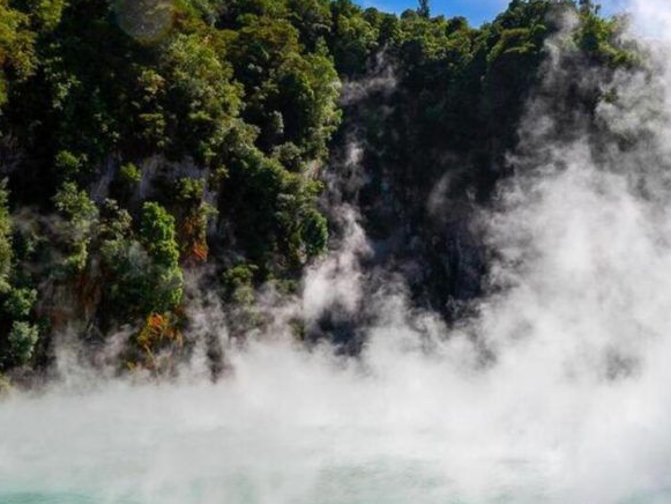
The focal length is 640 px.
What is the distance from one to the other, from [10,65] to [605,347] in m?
28.4

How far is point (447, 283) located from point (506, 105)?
38.3ft

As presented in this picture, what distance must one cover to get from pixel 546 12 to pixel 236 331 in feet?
90.9

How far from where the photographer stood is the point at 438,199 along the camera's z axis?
3944cm

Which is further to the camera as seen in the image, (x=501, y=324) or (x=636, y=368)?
(x=501, y=324)

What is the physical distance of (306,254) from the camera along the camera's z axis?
33.8 m

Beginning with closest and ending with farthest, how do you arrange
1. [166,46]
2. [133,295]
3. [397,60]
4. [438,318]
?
[133,295]
[166,46]
[438,318]
[397,60]

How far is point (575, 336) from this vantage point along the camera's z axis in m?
31.3

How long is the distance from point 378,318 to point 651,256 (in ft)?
48.4

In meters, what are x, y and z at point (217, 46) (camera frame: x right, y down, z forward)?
(-6.23, -10.97, 34.85)

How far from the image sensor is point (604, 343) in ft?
98.5

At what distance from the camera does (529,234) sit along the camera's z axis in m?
36.1

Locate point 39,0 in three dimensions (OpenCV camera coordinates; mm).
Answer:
(-12837, -10973, 28984)

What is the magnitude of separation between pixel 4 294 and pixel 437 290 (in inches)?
896

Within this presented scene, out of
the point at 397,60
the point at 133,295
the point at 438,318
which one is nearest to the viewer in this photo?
the point at 133,295

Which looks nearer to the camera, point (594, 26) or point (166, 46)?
point (166, 46)

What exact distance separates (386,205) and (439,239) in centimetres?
394

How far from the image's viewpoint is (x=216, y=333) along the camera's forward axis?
29642 millimetres

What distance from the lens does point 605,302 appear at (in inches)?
1246

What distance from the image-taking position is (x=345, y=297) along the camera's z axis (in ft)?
117

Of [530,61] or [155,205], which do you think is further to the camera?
[530,61]

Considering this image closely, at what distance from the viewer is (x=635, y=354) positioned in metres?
28.6

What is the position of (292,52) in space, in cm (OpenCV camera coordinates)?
(-227, -1090, 3537)
